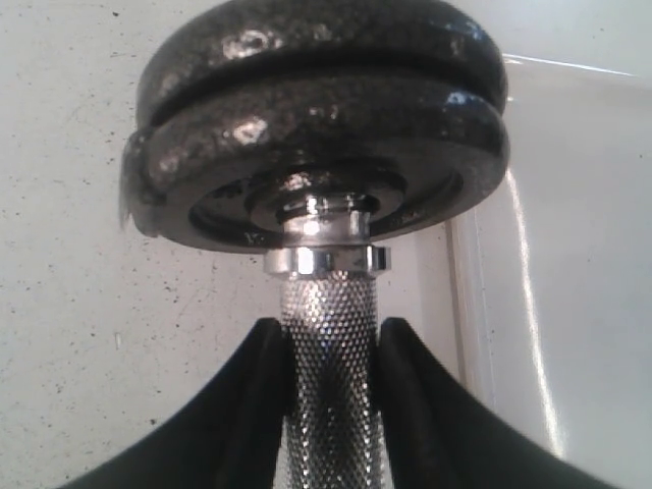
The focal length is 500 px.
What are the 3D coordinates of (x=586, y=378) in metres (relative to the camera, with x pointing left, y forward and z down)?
(-0.121, 0.235, 0.072)

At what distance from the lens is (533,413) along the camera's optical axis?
0.214 m

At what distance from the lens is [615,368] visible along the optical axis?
24.7 cm

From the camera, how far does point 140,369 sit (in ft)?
0.475

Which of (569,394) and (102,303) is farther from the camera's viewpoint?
(569,394)

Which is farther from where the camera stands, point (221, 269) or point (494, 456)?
point (221, 269)

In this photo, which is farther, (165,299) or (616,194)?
(616,194)

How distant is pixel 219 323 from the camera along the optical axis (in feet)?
0.510

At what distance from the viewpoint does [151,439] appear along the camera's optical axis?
6.5cm

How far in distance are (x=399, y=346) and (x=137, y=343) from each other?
0.088m

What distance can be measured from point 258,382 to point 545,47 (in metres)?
0.249

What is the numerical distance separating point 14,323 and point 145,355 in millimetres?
34

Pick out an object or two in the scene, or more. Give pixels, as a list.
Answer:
- inner disc [326,138]
- black plate [315,36]

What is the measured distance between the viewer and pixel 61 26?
15.0 centimetres

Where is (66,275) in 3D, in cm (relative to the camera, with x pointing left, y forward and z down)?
(7.2, 14.2, 1.5)

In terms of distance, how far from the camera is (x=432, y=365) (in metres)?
0.085

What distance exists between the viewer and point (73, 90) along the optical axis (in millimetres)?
150

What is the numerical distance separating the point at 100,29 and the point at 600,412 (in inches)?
10.22
